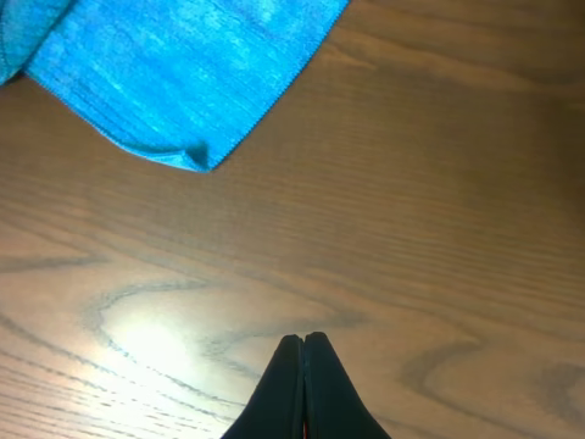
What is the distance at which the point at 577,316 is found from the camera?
0.890 feet

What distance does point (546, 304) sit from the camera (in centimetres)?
27.3

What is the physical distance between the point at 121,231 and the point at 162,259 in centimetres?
3.8

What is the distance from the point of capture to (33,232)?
299 mm

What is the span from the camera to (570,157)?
0.911 feet

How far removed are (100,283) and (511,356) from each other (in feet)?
0.982

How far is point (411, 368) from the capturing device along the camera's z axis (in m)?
0.276

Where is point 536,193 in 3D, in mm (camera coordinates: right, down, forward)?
(175, -19, 278)

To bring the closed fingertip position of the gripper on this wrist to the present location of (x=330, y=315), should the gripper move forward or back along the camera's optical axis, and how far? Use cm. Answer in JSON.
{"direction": "forward", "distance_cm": 18.7}

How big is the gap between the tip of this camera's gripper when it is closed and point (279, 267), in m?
0.191

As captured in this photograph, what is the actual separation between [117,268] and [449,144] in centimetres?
25.9

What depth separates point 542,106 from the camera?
0.281m

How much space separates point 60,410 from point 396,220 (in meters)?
0.282

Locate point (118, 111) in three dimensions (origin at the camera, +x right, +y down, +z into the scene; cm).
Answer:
(-13.0, -8.1, 29.7)

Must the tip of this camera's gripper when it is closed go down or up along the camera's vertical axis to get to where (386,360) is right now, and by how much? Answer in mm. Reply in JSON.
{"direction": "down", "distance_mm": 65}

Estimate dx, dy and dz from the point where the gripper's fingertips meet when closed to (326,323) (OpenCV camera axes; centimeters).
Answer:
(2.3, 4.0, 18.6)

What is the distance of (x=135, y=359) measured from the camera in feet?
0.947

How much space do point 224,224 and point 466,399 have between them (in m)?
0.210

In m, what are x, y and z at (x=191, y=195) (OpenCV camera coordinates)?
(-0.074, -0.018, 0.293)

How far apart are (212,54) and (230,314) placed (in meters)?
0.192

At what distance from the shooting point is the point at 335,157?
28.8cm

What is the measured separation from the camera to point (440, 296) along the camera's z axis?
0.278m
